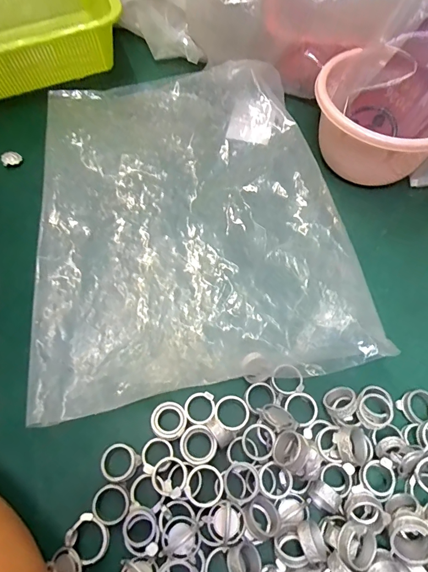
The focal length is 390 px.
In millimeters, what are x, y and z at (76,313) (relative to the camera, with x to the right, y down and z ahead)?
(-122, 25, 344)

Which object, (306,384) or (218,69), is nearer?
(306,384)

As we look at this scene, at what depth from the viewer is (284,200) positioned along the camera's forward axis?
0.388 metres

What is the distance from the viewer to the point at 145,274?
1.230ft

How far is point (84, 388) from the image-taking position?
12.46 inches

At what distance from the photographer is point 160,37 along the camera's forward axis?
0.511 m

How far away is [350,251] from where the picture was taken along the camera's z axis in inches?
13.96

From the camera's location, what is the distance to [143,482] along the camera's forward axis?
11.37 inches

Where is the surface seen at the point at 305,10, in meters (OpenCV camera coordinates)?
(0.094, -0.284, 0.401)

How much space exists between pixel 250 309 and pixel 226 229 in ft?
0.294

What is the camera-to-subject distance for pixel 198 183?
421 mm

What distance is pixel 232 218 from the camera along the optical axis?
394mm

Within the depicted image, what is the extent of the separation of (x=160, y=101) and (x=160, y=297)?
0.259 metres

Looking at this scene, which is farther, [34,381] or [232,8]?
[232,8]

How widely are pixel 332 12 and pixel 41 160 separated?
0.340 metres

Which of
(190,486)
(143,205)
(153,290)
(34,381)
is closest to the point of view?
(190,486)

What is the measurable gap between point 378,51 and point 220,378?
37.6 centimetres

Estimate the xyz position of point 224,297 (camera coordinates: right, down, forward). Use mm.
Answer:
(10, 10, 361)

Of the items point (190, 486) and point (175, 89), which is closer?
point (190, 486)

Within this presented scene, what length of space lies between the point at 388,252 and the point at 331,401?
174 millimetres

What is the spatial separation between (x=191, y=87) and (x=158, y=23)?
0.114 metres

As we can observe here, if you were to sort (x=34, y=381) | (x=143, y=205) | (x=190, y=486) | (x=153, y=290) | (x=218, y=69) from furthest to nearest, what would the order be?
(x=218, y=69)
(x=143, y=205)
(x=153, y=290)
(x=34, y=381)
(x=190, y=486)

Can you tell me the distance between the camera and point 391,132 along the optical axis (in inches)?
16.20
